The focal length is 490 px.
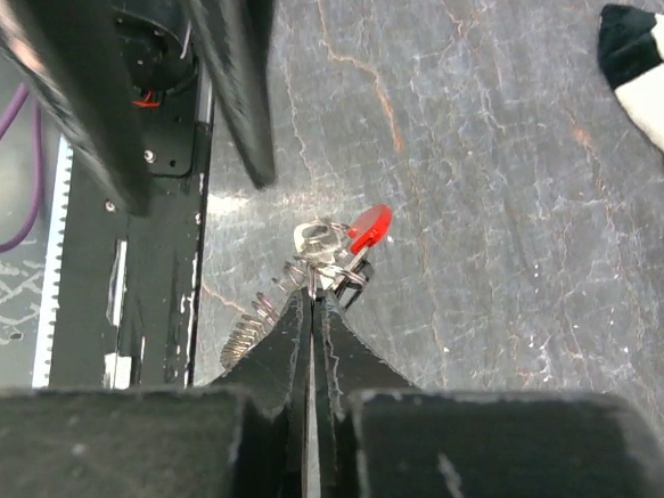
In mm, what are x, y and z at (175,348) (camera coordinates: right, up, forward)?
(-131, -83, 409)

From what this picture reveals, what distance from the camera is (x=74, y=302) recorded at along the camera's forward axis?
40.5 centimetres

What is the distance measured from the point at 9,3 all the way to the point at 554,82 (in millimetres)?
465

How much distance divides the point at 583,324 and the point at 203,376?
1.080 feet

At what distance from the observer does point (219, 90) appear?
99 millimetres

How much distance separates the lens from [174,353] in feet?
1.341

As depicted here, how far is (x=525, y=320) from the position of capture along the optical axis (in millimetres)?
430

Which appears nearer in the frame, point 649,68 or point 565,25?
point 649,68

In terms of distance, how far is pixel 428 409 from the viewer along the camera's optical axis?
3.3 centimetres

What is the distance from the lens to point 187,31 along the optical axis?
328mm

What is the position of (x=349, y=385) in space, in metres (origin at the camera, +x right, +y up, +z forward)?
(0.003, -0.022, 0.079)

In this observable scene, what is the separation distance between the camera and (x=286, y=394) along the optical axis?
75mm

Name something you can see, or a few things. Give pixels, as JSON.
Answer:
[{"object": "coil", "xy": [253, 329]}, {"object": "red sleeve", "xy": [369, 227]}]

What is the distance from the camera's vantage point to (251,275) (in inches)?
16.52

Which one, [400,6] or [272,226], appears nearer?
[272,226]

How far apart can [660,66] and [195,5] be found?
466 millimetres

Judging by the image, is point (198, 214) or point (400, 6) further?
point (400, 6)

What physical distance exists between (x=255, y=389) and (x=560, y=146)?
1.459ft
